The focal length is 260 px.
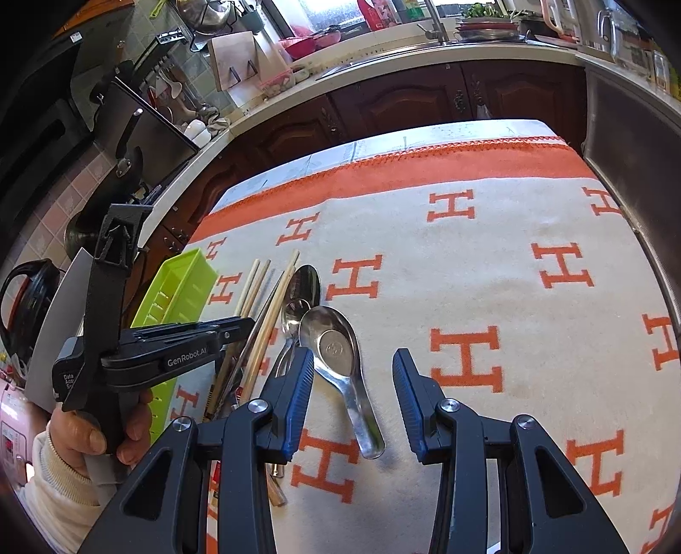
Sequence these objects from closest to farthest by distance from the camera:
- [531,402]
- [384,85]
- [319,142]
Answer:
[531,402]
[384,85]
[319,142]

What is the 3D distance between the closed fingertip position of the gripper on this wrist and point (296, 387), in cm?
4.6

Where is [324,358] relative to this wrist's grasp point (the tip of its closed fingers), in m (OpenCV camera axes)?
(-0.022, 0.012, 0.059)

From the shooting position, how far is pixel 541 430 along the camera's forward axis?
0.061 metres

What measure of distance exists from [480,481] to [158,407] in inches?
12.06

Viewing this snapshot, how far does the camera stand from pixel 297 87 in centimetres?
68.8

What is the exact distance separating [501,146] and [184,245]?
692 millimetres

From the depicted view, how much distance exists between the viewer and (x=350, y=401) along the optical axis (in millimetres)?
146

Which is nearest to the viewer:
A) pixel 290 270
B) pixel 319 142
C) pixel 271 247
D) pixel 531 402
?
pixel 531 402

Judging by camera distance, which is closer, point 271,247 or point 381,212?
point 381,212

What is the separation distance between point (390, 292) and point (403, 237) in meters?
0.059

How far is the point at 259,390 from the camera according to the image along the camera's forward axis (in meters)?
0.193

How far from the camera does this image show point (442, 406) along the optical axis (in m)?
0.078

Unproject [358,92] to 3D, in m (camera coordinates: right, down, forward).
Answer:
(0.016, -0.533, 0.550)

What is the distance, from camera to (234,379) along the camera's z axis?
200mm

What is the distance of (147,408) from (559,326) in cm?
28.6

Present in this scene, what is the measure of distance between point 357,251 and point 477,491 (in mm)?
215

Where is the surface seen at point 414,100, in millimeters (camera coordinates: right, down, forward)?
(166, -509, 546)

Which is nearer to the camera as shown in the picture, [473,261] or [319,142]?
[473,261]

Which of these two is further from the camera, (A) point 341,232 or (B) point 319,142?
(B) point 319,142

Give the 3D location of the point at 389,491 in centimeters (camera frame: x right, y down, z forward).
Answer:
(2.2, 11.7, 12.0)

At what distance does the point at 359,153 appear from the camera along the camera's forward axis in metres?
0.371

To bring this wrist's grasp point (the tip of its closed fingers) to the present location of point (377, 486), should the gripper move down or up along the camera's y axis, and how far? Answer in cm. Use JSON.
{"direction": "down", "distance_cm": 7.9}

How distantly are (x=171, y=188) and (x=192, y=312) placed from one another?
1.426 feet

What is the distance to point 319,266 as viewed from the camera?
248 mm

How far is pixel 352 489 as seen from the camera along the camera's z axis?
127mm

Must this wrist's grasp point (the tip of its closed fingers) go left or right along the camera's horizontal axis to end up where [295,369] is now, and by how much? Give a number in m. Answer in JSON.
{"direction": "left", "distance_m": 0.024}
